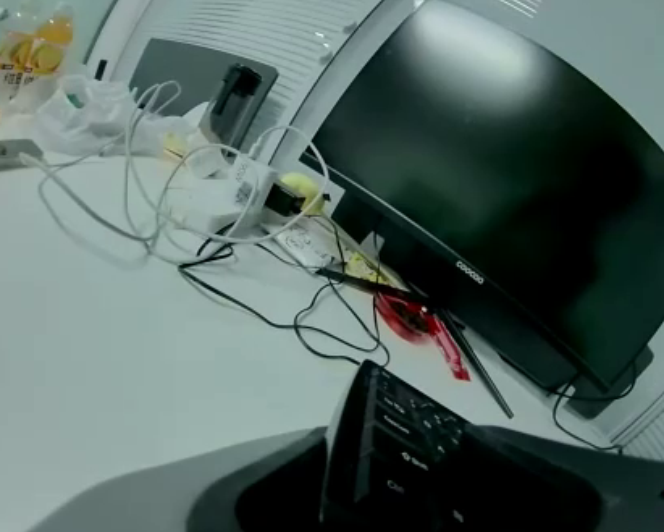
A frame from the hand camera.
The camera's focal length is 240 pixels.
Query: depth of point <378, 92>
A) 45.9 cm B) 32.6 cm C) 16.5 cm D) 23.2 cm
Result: B
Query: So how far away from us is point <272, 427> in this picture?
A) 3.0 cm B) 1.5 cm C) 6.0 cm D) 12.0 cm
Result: D
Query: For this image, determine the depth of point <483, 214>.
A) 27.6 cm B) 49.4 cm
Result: A
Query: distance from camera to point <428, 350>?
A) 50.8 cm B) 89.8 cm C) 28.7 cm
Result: C
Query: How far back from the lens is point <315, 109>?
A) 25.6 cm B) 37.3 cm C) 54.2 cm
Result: C
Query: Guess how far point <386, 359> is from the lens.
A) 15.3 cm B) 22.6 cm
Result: B
